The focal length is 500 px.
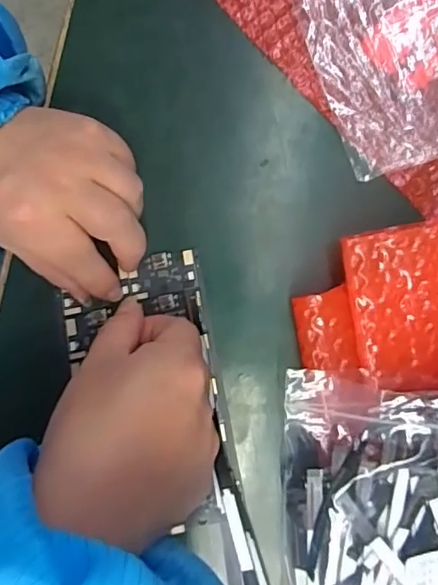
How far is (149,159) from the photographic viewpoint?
0.28m

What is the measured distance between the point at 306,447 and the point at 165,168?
15.9cm

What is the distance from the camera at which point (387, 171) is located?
0.28 meters

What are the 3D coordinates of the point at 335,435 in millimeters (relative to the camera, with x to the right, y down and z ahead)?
(56, 60, 265)

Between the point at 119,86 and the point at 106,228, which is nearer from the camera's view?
the point at 106,228

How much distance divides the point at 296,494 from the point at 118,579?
4.77 inches

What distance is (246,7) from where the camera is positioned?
27.1 centimetres

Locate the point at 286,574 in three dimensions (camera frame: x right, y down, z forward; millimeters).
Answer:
(34, 124, 291)

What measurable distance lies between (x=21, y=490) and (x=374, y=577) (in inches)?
6.86

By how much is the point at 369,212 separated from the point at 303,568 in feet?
0.57

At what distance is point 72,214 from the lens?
243 mm

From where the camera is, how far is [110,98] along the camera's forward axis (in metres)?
0.28

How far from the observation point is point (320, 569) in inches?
10.83

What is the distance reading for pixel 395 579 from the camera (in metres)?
0.28

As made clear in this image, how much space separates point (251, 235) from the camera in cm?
28.5

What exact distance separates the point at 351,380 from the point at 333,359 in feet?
0.04

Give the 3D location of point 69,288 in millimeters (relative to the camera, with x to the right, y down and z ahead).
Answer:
(-77, -7, 274)

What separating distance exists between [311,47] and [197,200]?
0.12 metres

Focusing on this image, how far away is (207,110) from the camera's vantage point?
0.28 metres

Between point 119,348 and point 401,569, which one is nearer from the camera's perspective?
point 119,348
